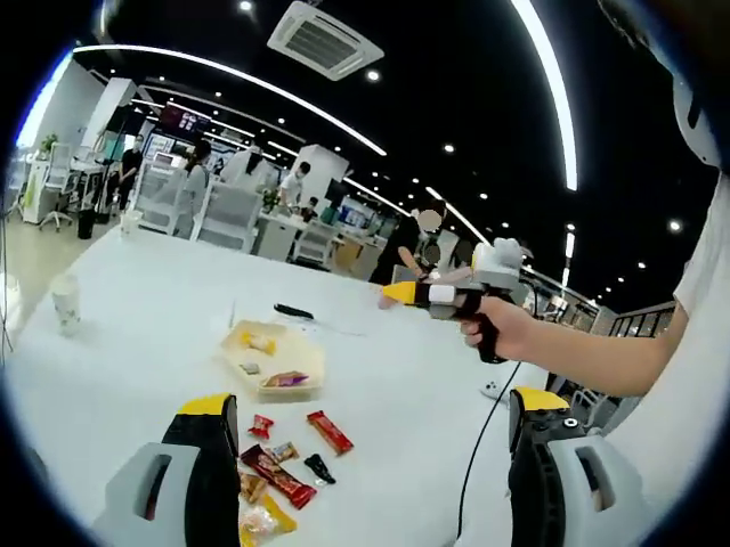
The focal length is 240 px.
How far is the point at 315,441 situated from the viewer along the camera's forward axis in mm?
293

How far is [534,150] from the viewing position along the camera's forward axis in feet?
7.621

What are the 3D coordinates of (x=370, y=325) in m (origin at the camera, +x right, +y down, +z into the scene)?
(0.002, 0.151, 0.833)

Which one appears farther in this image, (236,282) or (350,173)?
(350,173)

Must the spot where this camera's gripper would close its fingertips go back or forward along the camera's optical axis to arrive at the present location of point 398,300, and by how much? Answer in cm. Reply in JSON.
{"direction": "forward", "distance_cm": 19.1}

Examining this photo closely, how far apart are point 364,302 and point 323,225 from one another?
2.289 metres

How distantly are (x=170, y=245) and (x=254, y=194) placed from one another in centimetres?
104.6

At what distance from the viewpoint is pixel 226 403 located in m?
0.084

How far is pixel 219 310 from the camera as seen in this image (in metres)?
0.491

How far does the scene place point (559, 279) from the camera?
495.1cm

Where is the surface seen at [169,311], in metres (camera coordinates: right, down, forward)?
(-0.422, 0.063, 0.378)

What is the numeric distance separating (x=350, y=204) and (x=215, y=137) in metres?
4.013

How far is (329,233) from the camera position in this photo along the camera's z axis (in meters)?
3.211

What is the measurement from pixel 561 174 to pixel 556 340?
3664 mm

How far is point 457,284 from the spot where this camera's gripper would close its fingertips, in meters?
0.207

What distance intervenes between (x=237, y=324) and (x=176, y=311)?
6.12 inches

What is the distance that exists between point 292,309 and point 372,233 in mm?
4898

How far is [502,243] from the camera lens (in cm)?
28.6

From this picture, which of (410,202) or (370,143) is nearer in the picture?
(370,143)

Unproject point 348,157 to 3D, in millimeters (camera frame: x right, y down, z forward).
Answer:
(-508, -2997, 5281)

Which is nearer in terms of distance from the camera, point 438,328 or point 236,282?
point 236,282

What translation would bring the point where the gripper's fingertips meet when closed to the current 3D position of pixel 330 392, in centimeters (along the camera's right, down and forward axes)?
(-7.1, 15.7, 29.3)

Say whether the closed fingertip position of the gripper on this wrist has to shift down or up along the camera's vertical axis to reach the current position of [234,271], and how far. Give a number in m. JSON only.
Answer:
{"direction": "up", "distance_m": 0.086}

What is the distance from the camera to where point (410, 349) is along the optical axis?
77.5cm

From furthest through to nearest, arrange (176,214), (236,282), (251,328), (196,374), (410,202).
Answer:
(410,202) > (176,214) > (236,282) > (251,328) > (196,374)

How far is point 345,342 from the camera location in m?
0.637

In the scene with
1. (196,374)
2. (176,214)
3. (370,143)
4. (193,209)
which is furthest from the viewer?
(370,143)
